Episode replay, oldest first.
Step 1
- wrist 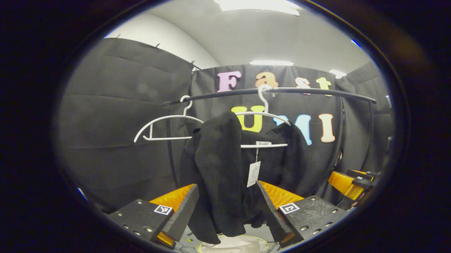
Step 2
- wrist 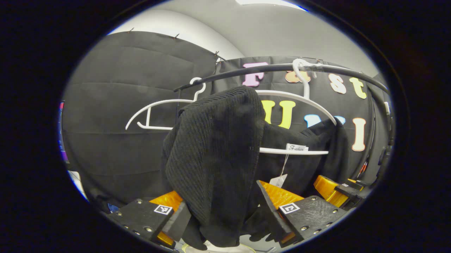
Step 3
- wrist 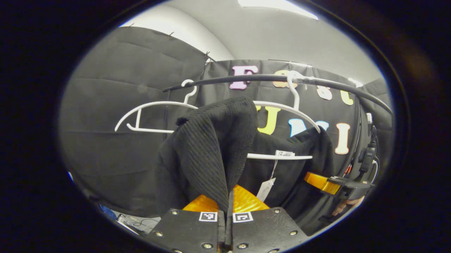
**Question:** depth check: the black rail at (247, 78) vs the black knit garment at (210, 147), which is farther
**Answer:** black rail

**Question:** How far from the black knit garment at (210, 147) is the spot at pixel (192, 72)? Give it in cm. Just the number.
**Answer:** 135.2

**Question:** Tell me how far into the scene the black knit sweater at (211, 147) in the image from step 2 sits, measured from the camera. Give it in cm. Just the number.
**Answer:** 11.8

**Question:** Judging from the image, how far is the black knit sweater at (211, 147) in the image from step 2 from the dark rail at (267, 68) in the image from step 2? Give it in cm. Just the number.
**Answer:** 21.9

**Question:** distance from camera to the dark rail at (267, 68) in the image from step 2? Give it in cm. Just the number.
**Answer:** 20.1

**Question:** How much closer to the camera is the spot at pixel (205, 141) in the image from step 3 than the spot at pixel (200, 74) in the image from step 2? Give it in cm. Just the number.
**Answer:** 105.2

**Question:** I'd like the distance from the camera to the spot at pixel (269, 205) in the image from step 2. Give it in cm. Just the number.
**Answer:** 7.3

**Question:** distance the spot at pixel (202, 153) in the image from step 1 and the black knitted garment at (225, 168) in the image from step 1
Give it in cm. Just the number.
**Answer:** 7.4

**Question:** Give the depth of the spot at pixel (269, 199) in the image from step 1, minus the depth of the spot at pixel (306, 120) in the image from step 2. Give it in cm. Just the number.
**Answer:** -65.7

